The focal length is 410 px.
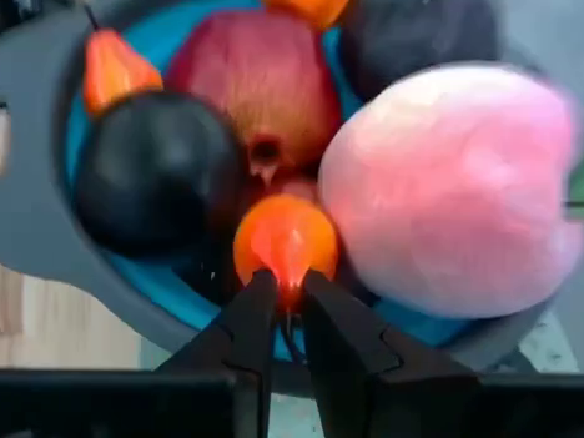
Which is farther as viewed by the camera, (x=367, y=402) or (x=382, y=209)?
(x=382, y=209)

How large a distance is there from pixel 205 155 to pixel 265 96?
0.036 m

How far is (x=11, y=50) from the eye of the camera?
5.14 inches

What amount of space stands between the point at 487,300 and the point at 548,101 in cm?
5.7

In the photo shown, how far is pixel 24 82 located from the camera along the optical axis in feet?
0.414

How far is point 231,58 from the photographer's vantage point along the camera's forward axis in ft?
0.468

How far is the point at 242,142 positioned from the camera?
0.135 m

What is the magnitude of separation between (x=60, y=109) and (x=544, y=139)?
0.145 meters

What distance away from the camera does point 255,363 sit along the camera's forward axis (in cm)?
6.0

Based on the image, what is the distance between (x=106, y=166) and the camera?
11.3 centimetres

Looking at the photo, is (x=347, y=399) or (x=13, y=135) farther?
(x=13, y=135)

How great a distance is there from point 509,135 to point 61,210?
0.128 m

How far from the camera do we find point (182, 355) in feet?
0.201

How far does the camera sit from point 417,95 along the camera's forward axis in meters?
0.121

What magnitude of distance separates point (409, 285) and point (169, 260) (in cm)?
7.5

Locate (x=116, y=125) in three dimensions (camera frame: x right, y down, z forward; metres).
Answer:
(-0.052, -0.028, 0.115)

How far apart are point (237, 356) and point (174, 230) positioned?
6.5 cm

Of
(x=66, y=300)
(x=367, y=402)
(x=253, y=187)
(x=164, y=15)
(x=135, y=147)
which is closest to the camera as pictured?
(x=367, y=402)

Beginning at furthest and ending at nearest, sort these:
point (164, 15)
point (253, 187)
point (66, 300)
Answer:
point (66, 300) → point (164, 15) → point (253, 187)

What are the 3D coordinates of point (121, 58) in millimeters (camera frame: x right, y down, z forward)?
(-58, -55, 132)

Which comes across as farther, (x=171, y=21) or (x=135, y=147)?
(x=171, y=21)

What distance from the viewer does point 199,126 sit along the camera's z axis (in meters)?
0.120

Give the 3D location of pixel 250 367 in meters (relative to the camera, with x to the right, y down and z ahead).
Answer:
(-0.006, 0.022, 0.059)
